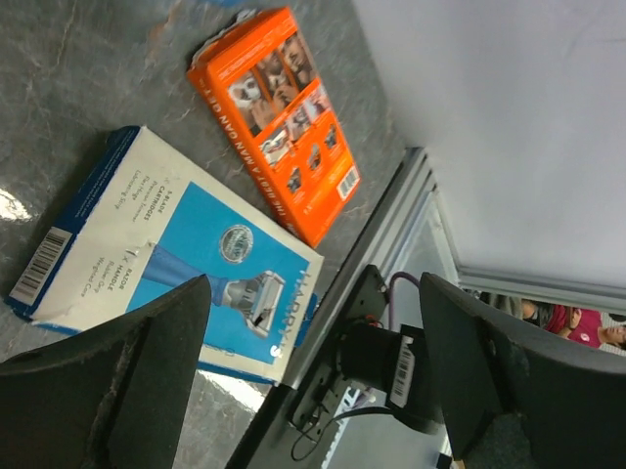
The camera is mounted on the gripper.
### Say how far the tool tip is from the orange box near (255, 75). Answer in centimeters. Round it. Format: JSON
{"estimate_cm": 19}

